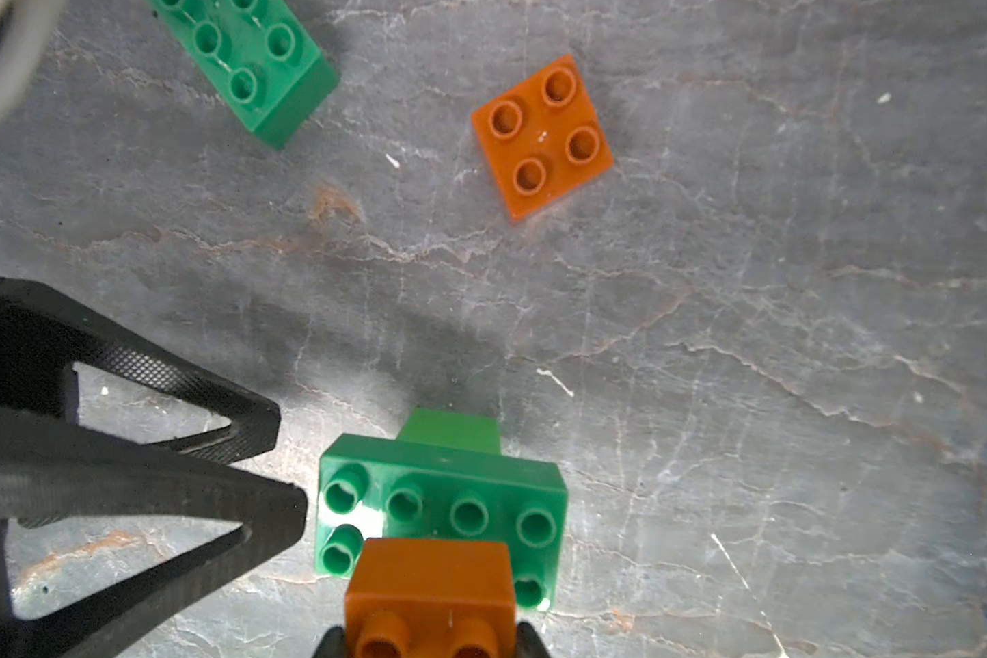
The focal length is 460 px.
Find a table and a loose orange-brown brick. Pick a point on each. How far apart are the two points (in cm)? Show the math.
Table: at (782, 295), depth ≈ 15.0 cm
Loose orange-brown brick: at (543, 135), depth ≈ 13.3 cm
Difference in the image plane ≈ 9.2 cm
Depth difference = 15.0 − 13.3 = 1.7 cm
Total distance = √(difference in the image plane² + depth difference²) = √(9.2² + 1.7²) = 9.4 cm
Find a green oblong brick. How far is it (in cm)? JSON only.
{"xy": [242, 53], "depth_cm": 14.0}
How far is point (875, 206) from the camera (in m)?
0.142
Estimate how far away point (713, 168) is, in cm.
14.6
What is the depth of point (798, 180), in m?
0.144
